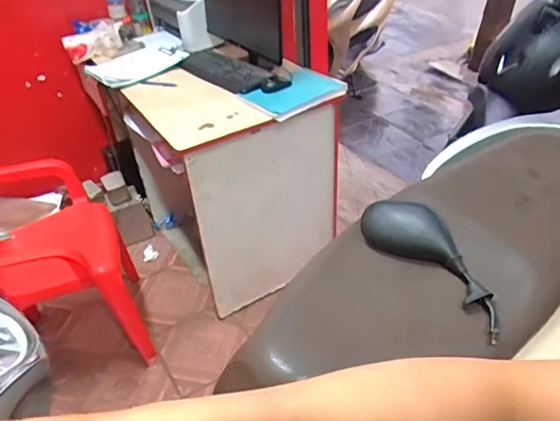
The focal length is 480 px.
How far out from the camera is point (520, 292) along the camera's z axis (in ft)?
2.389

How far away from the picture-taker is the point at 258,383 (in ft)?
2.100

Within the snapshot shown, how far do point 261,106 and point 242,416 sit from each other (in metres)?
1.274

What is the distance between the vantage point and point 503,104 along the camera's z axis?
2290mm

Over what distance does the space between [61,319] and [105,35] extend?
1178 mm

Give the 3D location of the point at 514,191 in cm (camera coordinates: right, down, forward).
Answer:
(38.0, -3.1, 78.3)

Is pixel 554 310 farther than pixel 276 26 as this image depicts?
No

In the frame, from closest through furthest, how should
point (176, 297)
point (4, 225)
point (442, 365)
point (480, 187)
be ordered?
point (442, 365) → point (480, 187) → point (176, 297) → point (4, 225)

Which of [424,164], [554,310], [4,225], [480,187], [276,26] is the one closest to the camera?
[554,310]

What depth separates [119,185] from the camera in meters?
2.066

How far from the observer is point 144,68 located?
1.832 metres

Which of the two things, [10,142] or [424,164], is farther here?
[424,164]

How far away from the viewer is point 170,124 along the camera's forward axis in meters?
1.452

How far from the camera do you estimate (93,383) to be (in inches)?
65.66

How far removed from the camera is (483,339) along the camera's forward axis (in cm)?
65.2

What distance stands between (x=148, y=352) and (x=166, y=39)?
4.282 feet

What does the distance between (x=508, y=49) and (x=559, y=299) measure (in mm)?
1964

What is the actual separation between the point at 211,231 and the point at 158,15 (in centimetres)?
104.2

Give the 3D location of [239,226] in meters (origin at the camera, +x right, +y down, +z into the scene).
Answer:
(-0.137, 0.055, 1.642)

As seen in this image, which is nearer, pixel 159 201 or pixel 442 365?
pixel 442 365

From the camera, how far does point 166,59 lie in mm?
1881

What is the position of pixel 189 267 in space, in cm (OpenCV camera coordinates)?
(-38.2, 23.8, 202.7)

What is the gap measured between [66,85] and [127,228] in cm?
73.9
